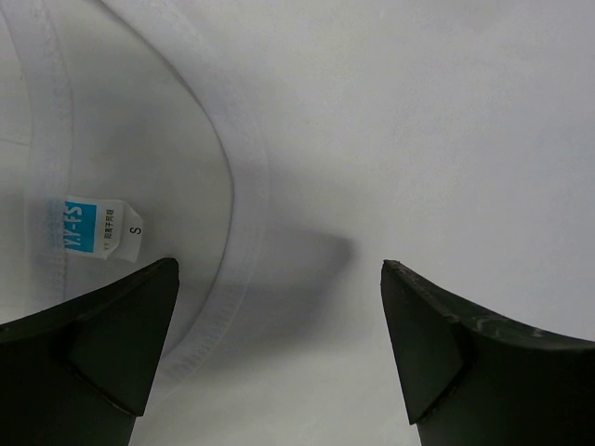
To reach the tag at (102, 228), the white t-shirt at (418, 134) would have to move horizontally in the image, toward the left.
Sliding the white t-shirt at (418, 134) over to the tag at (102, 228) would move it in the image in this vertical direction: down.
